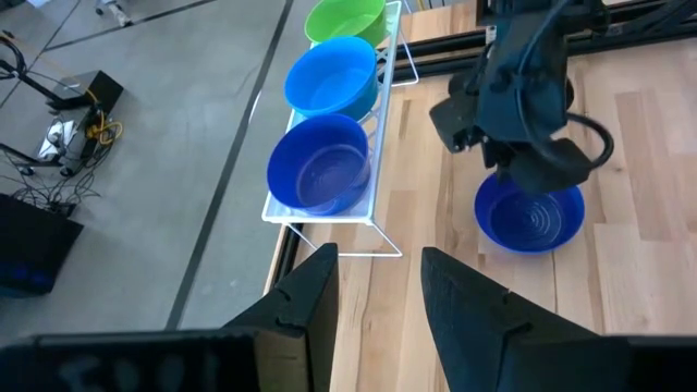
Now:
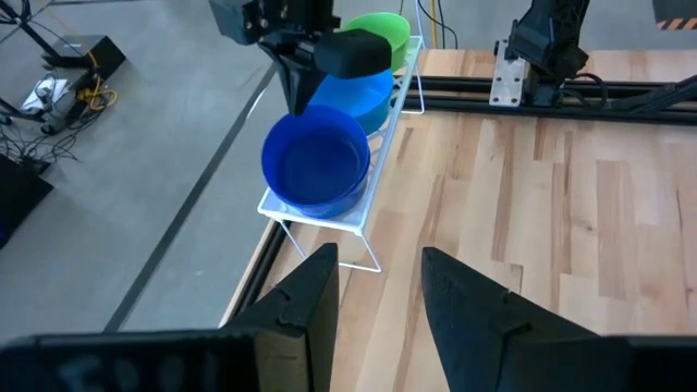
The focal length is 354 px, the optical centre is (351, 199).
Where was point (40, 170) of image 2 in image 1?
[68, 212]
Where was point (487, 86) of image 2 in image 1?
[481, 39]
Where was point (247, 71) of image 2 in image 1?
[240, 76]
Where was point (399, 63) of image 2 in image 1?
[381, 35]
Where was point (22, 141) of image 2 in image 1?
[46, 187]
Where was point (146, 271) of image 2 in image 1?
[183, 290]
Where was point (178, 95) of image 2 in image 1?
[178, 114]
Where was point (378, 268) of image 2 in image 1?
[399, 252]
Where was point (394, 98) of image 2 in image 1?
[382, 73]
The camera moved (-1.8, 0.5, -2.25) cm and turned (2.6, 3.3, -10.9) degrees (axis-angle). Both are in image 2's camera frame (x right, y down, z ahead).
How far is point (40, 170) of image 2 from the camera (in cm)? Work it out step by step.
Match in image 1: (68, 212)
Lens distortion: small
Without the rotation = (68, 212) rotated by (-2.6, -3.3, 10.9) degrees = (35, 171)
Disparity in x = 35 - 40 = -5 px, too small to triangulate
Estimated depth ≈ 230.7 cm
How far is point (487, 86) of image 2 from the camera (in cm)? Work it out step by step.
Match in image 1: (481, 39)
Lens distortion: small
Without the rotation = (481, 39) rotated by (-2.6, -3.3, 10.9) degrees = (482, 85)
Disparity in x = 482 - 487 = -5 px, too small to triangulate
Estimated depth ≈ 65.1 cm
